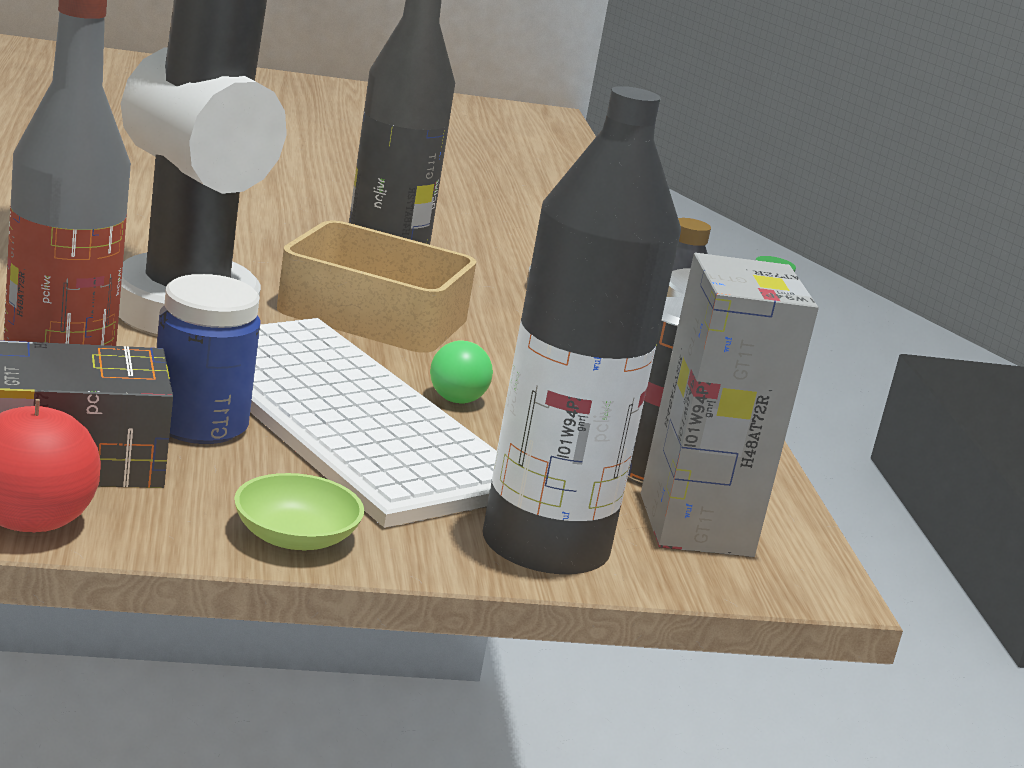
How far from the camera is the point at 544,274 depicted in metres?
1.047

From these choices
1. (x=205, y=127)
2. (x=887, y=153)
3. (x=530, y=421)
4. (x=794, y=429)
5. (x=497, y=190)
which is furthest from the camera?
(x=887, y=153)

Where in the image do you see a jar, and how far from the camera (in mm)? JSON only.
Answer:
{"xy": [209, 355], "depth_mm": 1160}

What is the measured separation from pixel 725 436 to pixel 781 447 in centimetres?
4.0

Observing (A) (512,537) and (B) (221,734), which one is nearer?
(A) (512,537)

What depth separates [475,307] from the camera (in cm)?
152.4

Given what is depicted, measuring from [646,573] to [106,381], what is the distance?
376 millimetres

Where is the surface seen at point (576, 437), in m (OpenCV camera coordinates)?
(0.041, 0.034, 1.070)

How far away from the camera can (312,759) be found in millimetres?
2364

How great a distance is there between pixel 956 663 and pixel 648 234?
2073mm

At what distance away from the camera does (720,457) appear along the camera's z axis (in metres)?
1.141

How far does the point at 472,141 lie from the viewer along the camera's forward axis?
79.51 inches

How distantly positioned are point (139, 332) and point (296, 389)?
166mm

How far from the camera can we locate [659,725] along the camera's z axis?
8.468 feet

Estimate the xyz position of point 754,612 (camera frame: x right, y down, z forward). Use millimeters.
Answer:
(158, 149, 1107)

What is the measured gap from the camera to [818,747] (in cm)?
259.9

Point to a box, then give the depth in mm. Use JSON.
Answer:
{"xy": [726, 404], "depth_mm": 1125}

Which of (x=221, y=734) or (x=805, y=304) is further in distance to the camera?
(x=221, y=734)

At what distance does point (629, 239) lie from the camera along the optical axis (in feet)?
3.342
